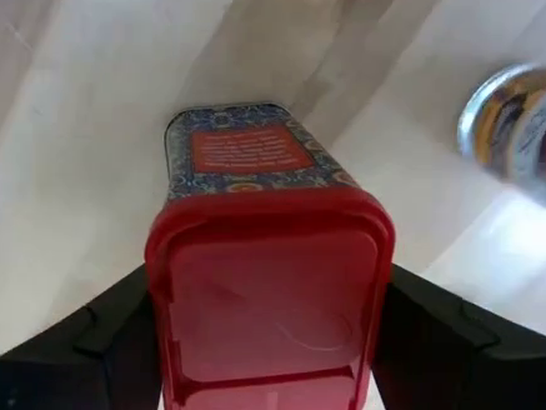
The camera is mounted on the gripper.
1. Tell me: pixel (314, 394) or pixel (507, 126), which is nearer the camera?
Pixel (314, 394)
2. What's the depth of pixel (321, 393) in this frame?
0.088 m
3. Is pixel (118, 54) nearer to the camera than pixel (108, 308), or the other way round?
Pixel (108, 308)
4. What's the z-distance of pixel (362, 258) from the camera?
0.074 m
